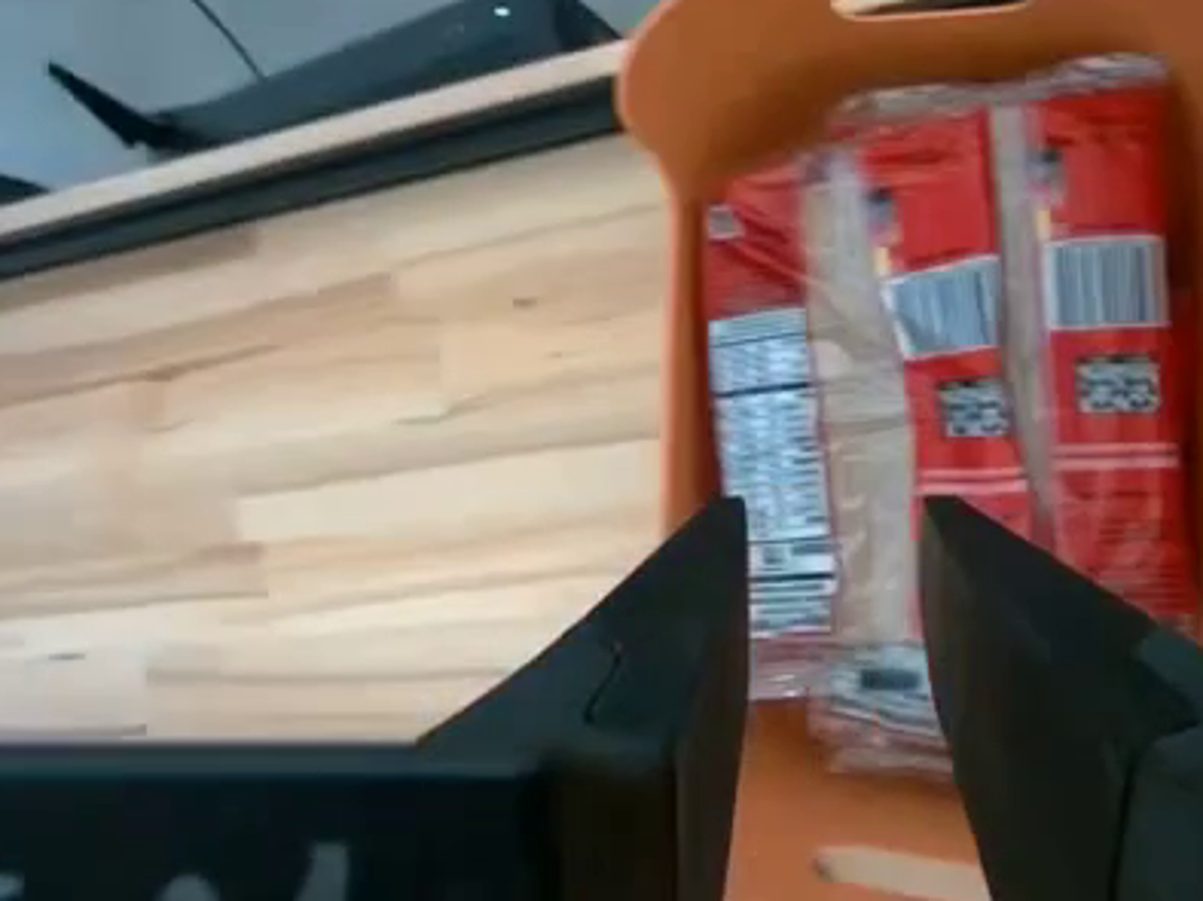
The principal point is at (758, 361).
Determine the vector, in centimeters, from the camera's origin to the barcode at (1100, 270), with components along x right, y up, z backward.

(10.7, 2.9, -30.0)

